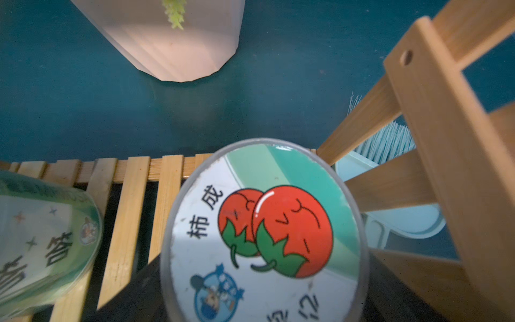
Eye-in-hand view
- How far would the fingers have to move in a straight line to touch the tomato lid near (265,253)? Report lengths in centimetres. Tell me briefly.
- The Euclidean distance from the gripper fingertips to the tomato lid near (265,253) is 3.3 cm.
